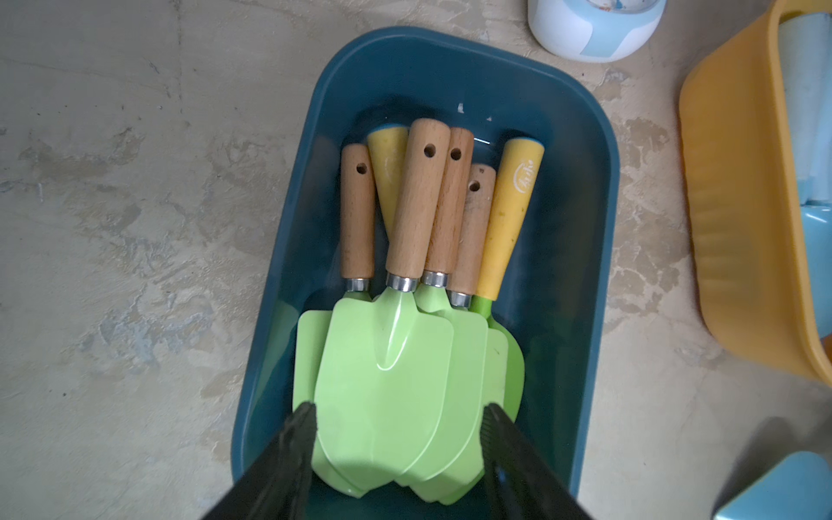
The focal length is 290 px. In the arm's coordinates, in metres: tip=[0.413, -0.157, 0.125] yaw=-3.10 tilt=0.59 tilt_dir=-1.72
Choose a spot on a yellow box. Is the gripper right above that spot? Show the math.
Yellow box: pixel (746, 228)
Spot straight below the gripper: (388, 363)
Offset right in the picture ≈ 0.230 m
Offset up in the picture ≈ 0.073 m
Picture right, in the arm's axes = (cos(yaw), sin(yaw)) = (cos(-3.10), sin(-3.10)) = (-0.999, -0.042)
Picture up, in the arm's axes = (-sin(yaw), cos(yaw)) = (0.042, -0.999)
Move = offset right × picture right + offset up × picture up = 0.230 × (-0.999, -0.042) + 0.073 × (0.042, -0.999) = (-0.227, -0.083) m
New position = tip + move = (0.413, -0.157) + (-0.227, -0.083) = (0.186, -0.240) m
Length of the move = √((-0.227)² + (-0.083)²) = 0.242 m
Lined up (within 0.02 m)? 0.242 ≥ 0.02, so no
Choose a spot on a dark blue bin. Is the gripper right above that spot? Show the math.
Dark blue bin: pixel (408, 73)
Spot straight below the gripper: (388, 363)
Offset right in the picture ≈ 0.011 m
Offset up in the picture ≈ 0.156 m
Picture right, in the arm's axes = (cos(yaw), sin(yaw)) = (cos(-3.10), sin(-3.10)) = (-0.999, -0.042)
Picture up, in the arm's axes = (-sin(yaw), cos(yaw)) = (0.042, -0.999)
Move = offset right × picture right + offset up × picture up = 0.011 × (-0.999, -0.042) + 0.156 × (0.042, -0.999) = (-0.004, -0.156) m
New position = tip + move = (0.413, -0.157) + (-0.004, -0.156) = (0.409, -0.313) m
Length of the move = √((-0.004)² + (-0.156)²) = 0.156 m
Lined up (within 0.02 m)? 0.156 ≥ 0.02, so no
